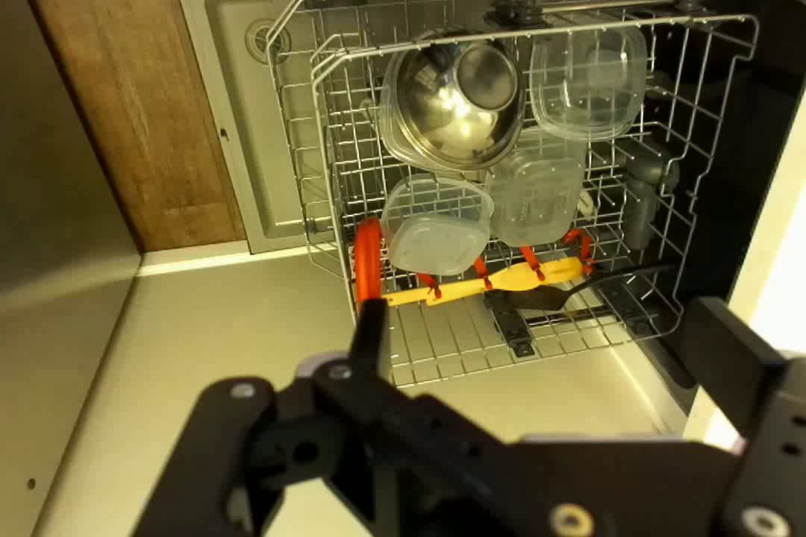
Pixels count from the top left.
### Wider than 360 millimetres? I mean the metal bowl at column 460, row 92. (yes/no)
no

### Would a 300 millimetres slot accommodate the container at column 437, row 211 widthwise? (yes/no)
yes

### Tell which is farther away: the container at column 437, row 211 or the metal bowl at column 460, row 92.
the container

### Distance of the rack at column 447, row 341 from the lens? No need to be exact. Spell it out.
nine hundred fifty-one millimetres

